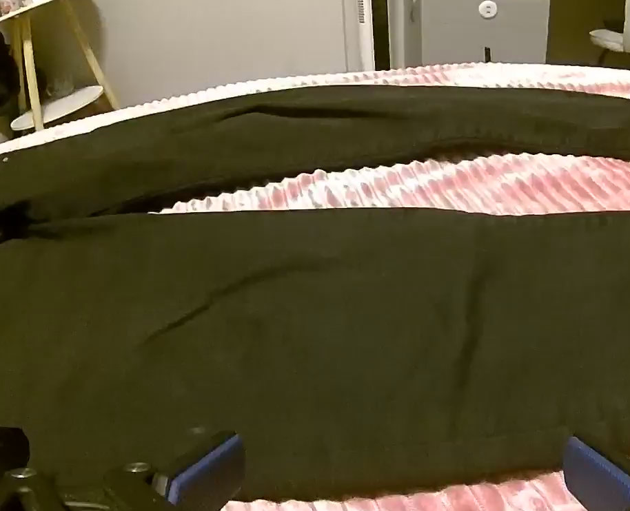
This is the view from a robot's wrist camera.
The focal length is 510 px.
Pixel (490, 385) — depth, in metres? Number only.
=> 0.217
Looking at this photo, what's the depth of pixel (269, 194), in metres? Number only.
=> 0.372
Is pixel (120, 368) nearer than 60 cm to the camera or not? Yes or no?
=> yes
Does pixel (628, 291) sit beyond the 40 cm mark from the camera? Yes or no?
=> no
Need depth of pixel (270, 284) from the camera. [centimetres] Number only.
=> 28.8
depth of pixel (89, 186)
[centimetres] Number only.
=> 38.6
